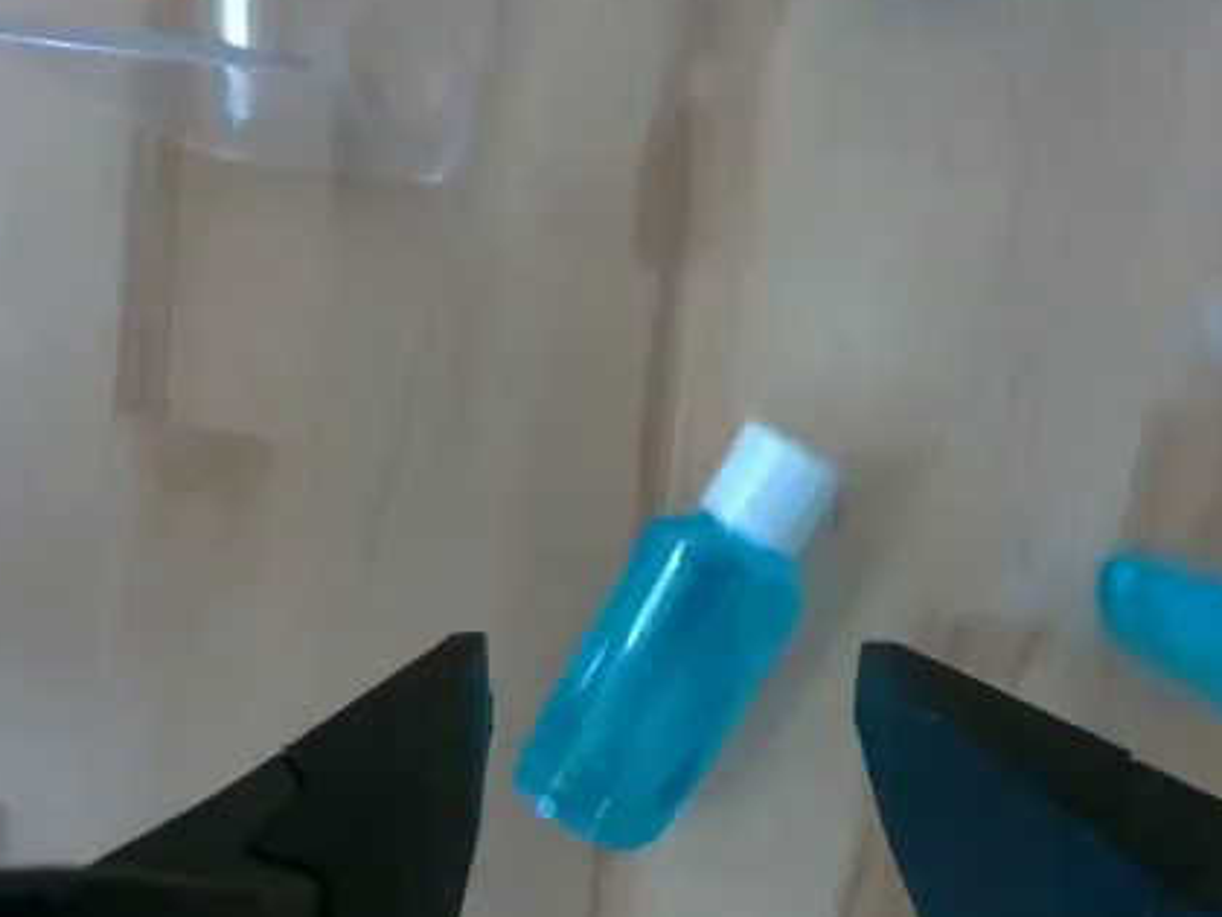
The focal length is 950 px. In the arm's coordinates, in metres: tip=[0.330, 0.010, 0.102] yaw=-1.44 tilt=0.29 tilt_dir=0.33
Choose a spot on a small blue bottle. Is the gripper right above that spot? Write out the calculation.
Small blue bottle: pixel (670, 679)
Going straight down, the gripper lands at: (667, 595)
Offset right in the picture ≈ 0.001 m
Offset up in the picture ≈ -0.015 m
Picture right, in the arm's axes = (cos(yaw), sin(yaw)) = (cos(-1.44), sin(-1.44)) = (0.130, -0.991)
Picture up, in the arm's axes = (-sin(yaw), cos(yaw)) = (0.991, 0.130)
Move = offset right · picture right + offset up · picture up = 0.001 · (0.130, -0.991) + (-0.015) · (0.991, 0.130) = (-0.015, -0.003) m
New position = tip + move = (0.330, 0.010) + (-0.015, -0.003) = (0.315, 0.007) m
Length of the move = √((-0.015)² + (-0.003)²) = 0.015 m
Lined up (within 0.02 m)? 0.015 < 0.02, so yes
